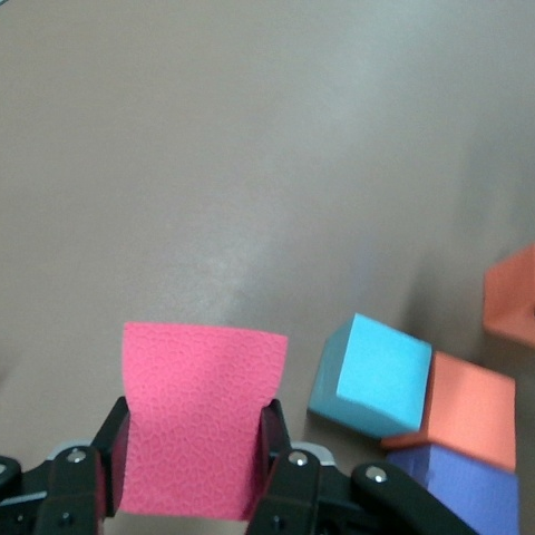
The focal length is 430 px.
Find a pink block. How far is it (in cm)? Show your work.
Position in the image: (197, 418)
Edge pixels: (130, 417), (284, 427)
Apparent size = √((284 − 130)² + (427 − 417)²) = 154 px
Actual size ≈ 5.1 cm
Depth = focal length × actual size ÷ apparent size = 430 × 5.1 ÷ 154 = 14.2 cm
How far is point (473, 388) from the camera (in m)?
0.292
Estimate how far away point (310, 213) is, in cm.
41.1
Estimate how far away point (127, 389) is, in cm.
14.6
